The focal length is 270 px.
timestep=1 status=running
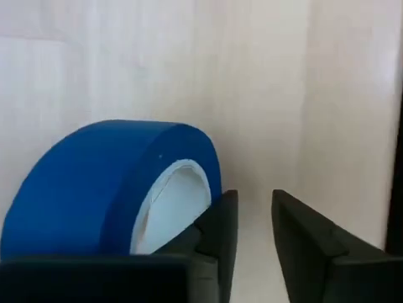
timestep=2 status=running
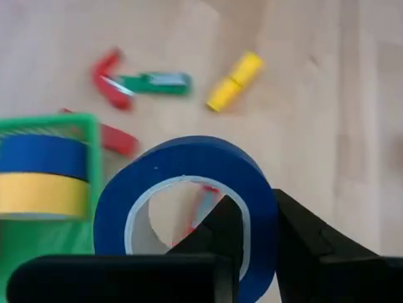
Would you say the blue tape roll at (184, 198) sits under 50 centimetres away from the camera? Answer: Yes
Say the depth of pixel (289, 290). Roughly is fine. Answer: ~7 centimetres
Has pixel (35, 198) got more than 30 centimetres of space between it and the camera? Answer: No
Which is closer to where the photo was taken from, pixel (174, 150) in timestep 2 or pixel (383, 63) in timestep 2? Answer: Pixel (174, 150) in timestep 2
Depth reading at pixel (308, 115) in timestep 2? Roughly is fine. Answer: ~28 centimetres
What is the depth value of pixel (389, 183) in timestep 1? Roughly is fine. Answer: ~12 centimetres
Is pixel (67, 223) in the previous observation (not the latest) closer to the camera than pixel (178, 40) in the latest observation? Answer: Yes
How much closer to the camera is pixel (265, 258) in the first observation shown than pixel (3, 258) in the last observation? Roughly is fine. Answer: 10 centimetres
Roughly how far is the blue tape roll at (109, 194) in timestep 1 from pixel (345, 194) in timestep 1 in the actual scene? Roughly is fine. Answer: ~10 centimetres
